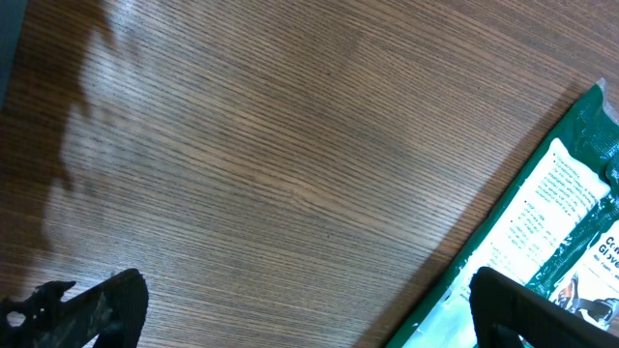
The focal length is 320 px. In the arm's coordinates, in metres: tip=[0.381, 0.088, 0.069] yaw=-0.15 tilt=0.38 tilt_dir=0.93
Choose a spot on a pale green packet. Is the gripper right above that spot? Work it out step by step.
Pale green packet: at (559, 187)
Where the gripper would land: (282, 217)
Error right in the image ≈ 0.181 m
Error up in the image ≈ 0.013 m
Image right, in the arm's axes = (cos(yaw), sin(yaw)) = (cos(-0.15), sin(-0.15)) = (0.989, -0.149)
Image up, in the arm's axes = (-sin(yaw), cos(yaw)) = (0.149, 0.989)
Move = error right * image right + error up * image up = 0.181 * (0.989, -0.149) + 0.013 * (0.149, 0.989) = (0.181, -0.014) m
Goal = tip + move = (0.381, 0.088) + (0.181, -0.014) = (0.562, 0.074) m
Distance to move = sqrt(0.181^2 + (-0.014)^2) = 0.182 m
Lined up (within 0.02 m)? 0.182 >= 0.02, so no
